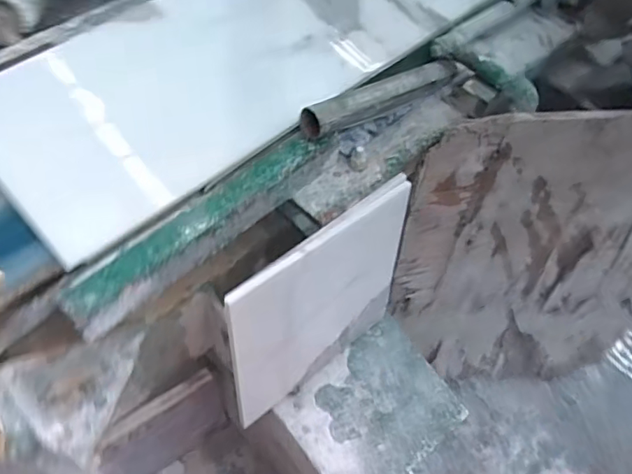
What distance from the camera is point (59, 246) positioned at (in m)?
0.57

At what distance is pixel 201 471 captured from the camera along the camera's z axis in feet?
3.84

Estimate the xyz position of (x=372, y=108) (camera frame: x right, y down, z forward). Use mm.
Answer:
(72, -162, 704)

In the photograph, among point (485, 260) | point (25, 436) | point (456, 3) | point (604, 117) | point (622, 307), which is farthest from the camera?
point (622, 307)

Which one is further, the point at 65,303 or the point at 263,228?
the point at 263,228

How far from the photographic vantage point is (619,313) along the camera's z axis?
1.13 m

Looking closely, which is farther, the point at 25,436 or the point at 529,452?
the point at 529,452

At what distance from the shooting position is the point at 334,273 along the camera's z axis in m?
0.73

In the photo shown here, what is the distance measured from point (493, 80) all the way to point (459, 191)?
0.16 meters

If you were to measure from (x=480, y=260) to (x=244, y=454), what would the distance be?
2.084 feet

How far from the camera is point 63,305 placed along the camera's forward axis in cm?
54.6

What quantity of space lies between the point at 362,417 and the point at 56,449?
0.48 metres

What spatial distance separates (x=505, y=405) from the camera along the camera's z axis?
50.31 inches

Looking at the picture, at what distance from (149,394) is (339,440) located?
0.973 feet

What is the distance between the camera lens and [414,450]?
892 mm

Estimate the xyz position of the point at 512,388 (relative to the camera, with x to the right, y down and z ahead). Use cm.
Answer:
(45.5, 35.1, 129.5)

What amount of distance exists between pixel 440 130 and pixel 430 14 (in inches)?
6.74

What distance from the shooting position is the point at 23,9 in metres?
1.49

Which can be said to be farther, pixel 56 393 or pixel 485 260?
pixel 485 260

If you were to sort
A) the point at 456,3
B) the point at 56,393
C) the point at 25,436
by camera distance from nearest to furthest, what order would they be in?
the point at 25,436 < the point at 56,393 < the point at 456,3

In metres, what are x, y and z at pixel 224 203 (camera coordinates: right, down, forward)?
(-0.102, -0.037, 0.619)

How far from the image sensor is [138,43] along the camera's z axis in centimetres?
73.0

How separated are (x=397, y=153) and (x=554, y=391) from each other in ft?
2.78
